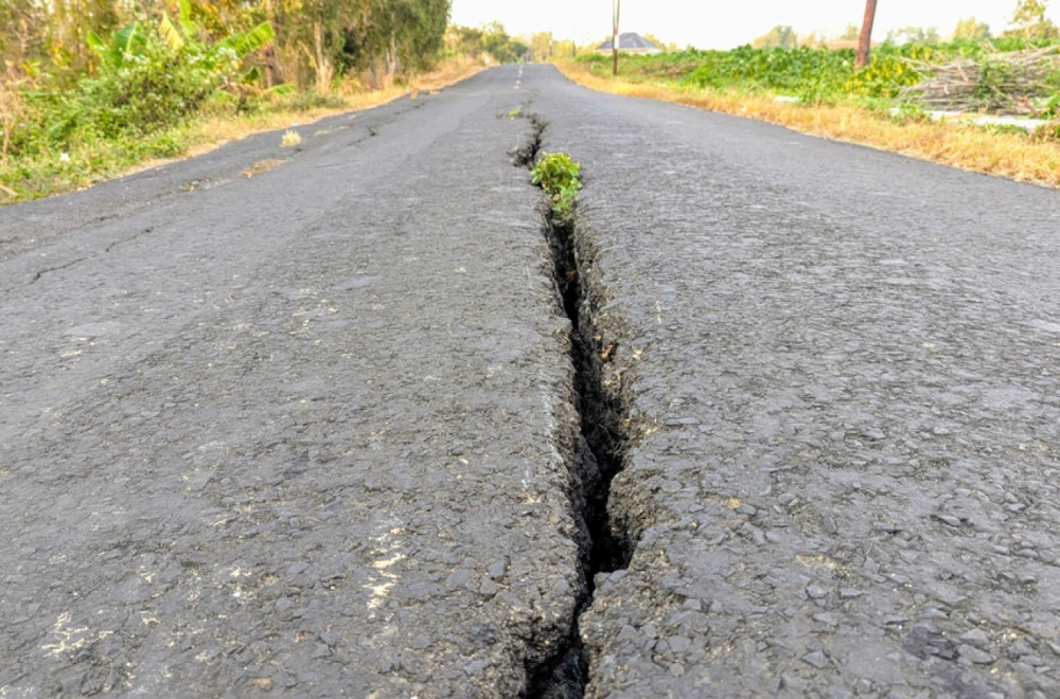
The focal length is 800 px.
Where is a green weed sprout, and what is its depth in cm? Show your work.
Pixel: (558, 183)
Endpoints: (550, 153), (568, 223)
Size in pixels = sqrt((568 - 550)^2 + (223 - 153)^2) = 72 px
Real size ≈ 20.0 cm
Depth = focal length * real size / size in pixels = 800 * 20.0 / 72 = 222.2 cm
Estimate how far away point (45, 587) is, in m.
1.251
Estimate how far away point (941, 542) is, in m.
1.246
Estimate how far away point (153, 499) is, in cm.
131.7
